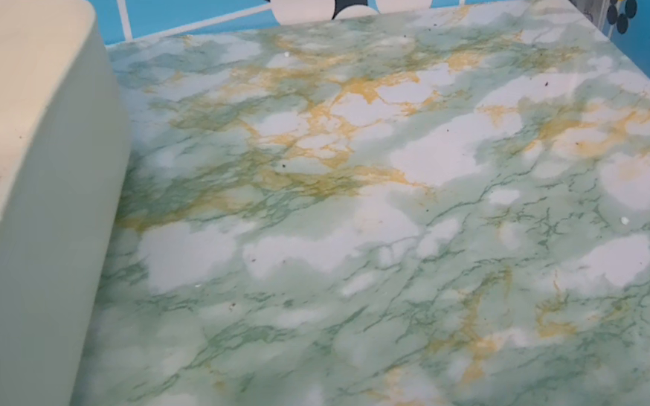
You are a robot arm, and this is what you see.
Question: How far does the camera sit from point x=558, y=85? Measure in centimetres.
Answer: 32.5 centimetres

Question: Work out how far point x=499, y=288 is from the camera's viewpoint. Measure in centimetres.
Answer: 21.9 centimetres

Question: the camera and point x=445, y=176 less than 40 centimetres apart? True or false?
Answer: True

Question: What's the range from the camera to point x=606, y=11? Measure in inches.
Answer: 17.9 inches

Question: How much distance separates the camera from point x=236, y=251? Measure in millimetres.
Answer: 255 millimetres

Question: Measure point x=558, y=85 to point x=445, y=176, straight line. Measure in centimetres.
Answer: 12.4 centimetres

